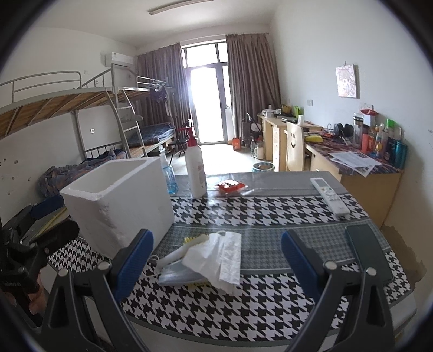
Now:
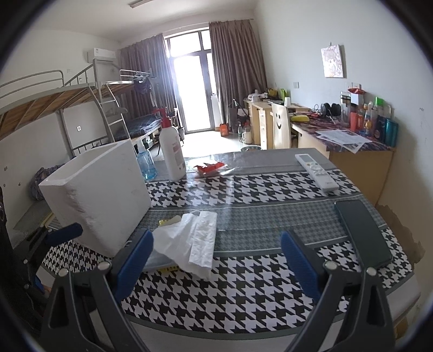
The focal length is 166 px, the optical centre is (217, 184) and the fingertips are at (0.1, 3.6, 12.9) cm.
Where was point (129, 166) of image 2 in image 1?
[157, 183]
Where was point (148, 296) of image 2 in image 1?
[175, 308]
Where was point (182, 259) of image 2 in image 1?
[213, 277]
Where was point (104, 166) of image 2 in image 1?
[135, 183]
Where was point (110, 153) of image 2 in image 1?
[141, 170]
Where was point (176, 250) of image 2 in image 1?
[209, 269]
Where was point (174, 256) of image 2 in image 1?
[207, 275]
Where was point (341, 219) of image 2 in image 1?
[350, 243]
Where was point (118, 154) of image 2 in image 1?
[149, 172]
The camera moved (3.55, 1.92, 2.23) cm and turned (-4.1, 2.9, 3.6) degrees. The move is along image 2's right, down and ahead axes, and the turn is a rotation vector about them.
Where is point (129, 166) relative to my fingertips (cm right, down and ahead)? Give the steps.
Same point in image 1: (157, 183)
Lens distortion: too large to triangulate
Estimated depth ≈ 28.9 cm
Right of the camera ≈ -17.0 cm
Down from the camera ≈ -3.6 cm
Offset = (right, down, depth) - fingertips = (-17.0, -3.6, 28.9) - (0.1, 3.6, 12.9) = (-17.1, -7.2, 16.0) cm
Between the fingers? no
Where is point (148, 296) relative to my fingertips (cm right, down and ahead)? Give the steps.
Same point in image 1: (175, 308)
Lens distortion: too large to triangulate
Estimated depth ≈ 18.1 cm
Right of the camera ≈ -9.6 cm
Down from the camera ≈ 15.7 cm
Offset = (right, down, depth) - fingertips = (-9.6, 15.7, 18.1) - (0.1, 3.6, 12.9) = (-9.7, 12.1, 5.2) cm
Between the fingers? no
